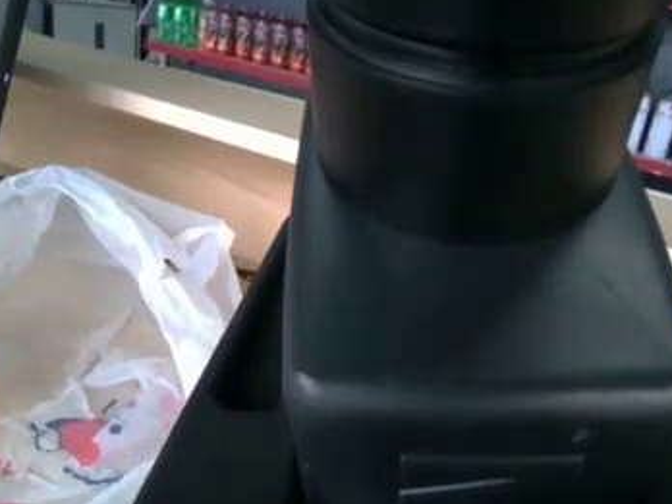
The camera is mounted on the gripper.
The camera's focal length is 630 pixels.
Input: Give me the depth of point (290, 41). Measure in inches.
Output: I'd say 76.3 inches.
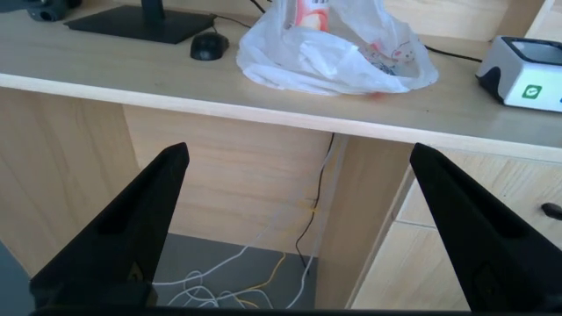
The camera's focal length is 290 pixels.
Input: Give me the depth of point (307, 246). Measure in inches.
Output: I'd say 44.2 inches.
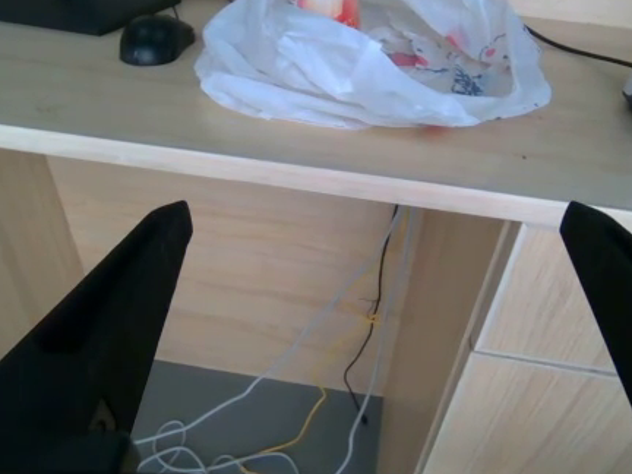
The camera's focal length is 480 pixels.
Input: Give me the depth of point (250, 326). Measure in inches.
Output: I'd say 42.6 inches.
